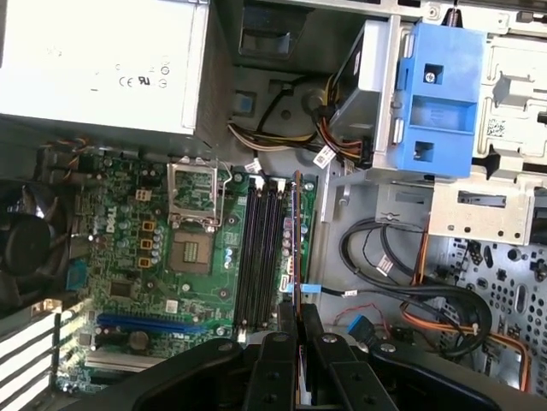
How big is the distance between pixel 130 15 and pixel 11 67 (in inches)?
2.97

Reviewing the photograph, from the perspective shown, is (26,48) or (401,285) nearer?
(26,48)

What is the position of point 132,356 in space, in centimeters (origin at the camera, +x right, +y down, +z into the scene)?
(-14.4, 15.0, 34.2)

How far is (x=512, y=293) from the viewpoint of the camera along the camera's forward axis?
0.264 meters

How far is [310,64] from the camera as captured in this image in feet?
1.014

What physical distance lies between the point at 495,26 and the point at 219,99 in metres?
0.186

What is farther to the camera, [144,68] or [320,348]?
[144,68]

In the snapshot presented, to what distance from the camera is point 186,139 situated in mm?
216

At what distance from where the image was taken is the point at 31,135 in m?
0.252

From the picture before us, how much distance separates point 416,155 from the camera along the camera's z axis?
0.635 feet

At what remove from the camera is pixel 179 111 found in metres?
0.197

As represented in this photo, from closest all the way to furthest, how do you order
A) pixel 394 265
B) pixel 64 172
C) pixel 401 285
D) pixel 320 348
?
pixel 320 348 → pixel 64 172 → pixel 401 285 → pixel 394 265

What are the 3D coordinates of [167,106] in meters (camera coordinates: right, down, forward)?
(-0.063, -0.060, 0.197)

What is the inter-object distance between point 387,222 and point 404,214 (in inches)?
0.66

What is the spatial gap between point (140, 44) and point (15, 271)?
177 mm

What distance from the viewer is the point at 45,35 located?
195 millimetres

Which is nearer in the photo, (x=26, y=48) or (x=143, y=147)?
(x=26, y=48)

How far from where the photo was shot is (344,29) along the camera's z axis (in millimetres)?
218

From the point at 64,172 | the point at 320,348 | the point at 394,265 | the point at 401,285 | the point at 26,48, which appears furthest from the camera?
the point at 394,265

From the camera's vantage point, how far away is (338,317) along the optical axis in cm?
35.8

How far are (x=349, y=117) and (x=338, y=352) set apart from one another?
200mm

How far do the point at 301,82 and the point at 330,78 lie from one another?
3.0 cm

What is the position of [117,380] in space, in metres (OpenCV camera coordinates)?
(-0.159, 0.173, 0.339)
